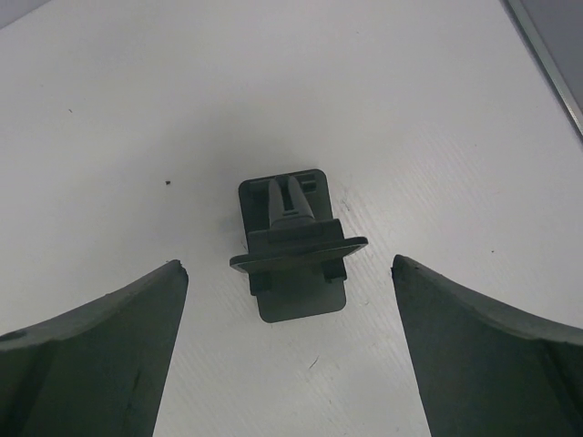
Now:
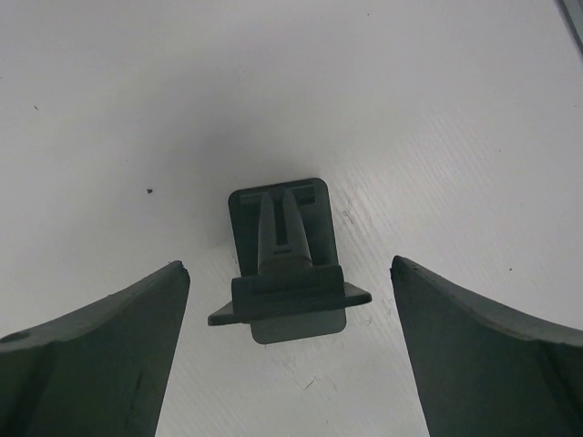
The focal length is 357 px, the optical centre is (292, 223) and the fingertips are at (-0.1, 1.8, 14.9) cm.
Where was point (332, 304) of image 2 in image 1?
[333, 243]
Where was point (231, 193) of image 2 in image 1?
[241, 183]
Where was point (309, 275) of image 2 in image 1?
[313, 227]
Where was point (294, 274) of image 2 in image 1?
[301, 226]
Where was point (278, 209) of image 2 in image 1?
[284, 190]
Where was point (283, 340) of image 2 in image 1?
[288, 319]
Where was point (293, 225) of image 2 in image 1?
[298, 197]
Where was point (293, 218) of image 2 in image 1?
[297, 193]
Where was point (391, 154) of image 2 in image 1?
[383, 154]
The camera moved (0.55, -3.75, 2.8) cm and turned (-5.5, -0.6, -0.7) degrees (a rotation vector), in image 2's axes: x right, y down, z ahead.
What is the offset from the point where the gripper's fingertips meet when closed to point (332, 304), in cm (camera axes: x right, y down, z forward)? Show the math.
In image 1: (333, 243)
Lens distortion: small
Corrected for the turn = (333, 243) rotated by (5.5, 0.6, 0.7) degrees = (337, 209)
Disparity in y = 209 - 304 = -95 px
Pixels from centre = 209 - 223 = -14 px
Depth = (focal length · move down - pixels from centre · move ahead) / disparity = (357 · (-3.75) - (-14) · 2.8) / (-95) = (-1338.75 - (-39.2)) / (-95) = -1299.55 / (-95) = 13.7 cm
Right of the camera = (x - centre x) · depth / focal length = (332 - 292) · 13.7 / 357 = 1.5 cm
Down from the camera = (y - centre y) · depth / focal length = (304 - 223) · 13.7 / 357 = 3.1 cm
Offset = (right, down, depth) - fingertips = (1.5, 3.1, 13.7) - (-0.1, 1.8, 14.9) = (1.6, 1.3, -1.2) cm
Between the fingers? yes
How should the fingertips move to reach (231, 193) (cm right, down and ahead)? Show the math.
In image 1: (241, 183)
Lens distortion: small
Corrected for the turn = (241, 183) rotated by (5.5, 0.6, 0.7) degrees = (245, 147)
Disparity in y = 147 - 193 = -46 px
Pixels from centre = 147 - 223 = -76 px
Depth = (focal length · move down - pixels from centre · move ahead) / disparity = (357 · (-3.75) - (-76) · 2.8) / (-46) = (-1338.75 - (-212.8)) / (-46) = -1125.95 / (-46) = 24.5 cm
Right of the camera = (x - centre x) · depth / focal length = (231 - 292) · 24.5 / 357 = -4.2 cm
Down from the camera = (y - centre y) · depth / focal length = (193 - 223) · 24.5 / 357 = -2.1 cm
Offset = (right, down, depth) - fingertips = (-4.2, -2.1, 24.5) - (-0.1, 1.8, 14.9) = (-4.1, -3.9, 9.6) cm
Between the fingers? no
